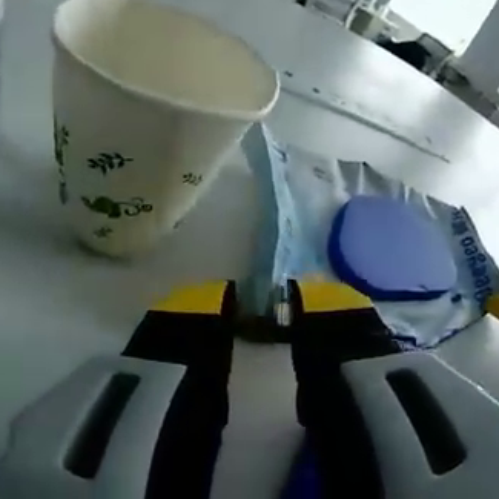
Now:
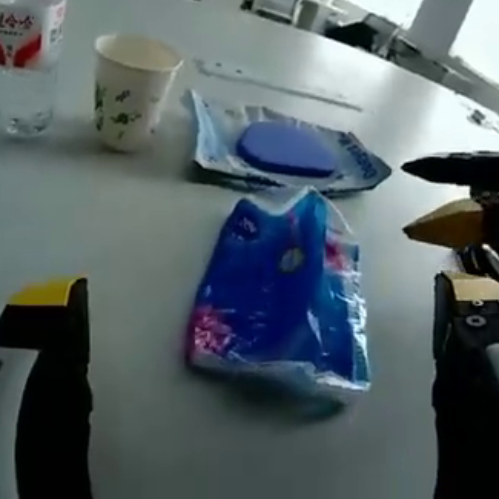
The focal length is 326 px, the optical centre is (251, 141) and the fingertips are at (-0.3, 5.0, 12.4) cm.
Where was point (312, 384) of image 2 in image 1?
out of view
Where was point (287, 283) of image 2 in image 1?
out of view
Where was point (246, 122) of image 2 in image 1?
[341, 194]
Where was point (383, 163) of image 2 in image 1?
out of view
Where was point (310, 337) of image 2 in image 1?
out of view
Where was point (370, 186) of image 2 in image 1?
[482, 314]
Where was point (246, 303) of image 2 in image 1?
out of view
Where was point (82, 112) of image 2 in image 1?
[44, 148]
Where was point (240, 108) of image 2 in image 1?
[331, 163]
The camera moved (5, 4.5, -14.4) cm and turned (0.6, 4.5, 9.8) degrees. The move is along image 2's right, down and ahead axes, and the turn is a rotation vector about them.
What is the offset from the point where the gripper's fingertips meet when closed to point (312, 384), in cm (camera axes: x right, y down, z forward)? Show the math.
Match in image 1: out of view, so can't triangulate
Depth ≈ 12.4 cm
Right of the camera ≈ 2.9 cm
Down from the camera ≈ 11.8 cm
From the fingertips = (right, down, depth) - fingertips = (2.9, 11.8, 12.4) - (-0.3, 5.0, 12.4) = (3.2, 6.8, 0.0) cm
Between the fingers? no
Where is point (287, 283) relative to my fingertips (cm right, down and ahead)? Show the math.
Match in image 1: out of view, so can't triangulate
Depth ≈ 17.7 cm
Right of the camera ≈ 2.1 cm
Down from the camera ≈ 8.3 cm
From the fingertips = (right, down, depth) - fingertips = (2.1, 8.3, 17.7) - (-0.3, 5.0, 12.4) = (2.4, 3.3, 5.3) cm
Between the fingers? no
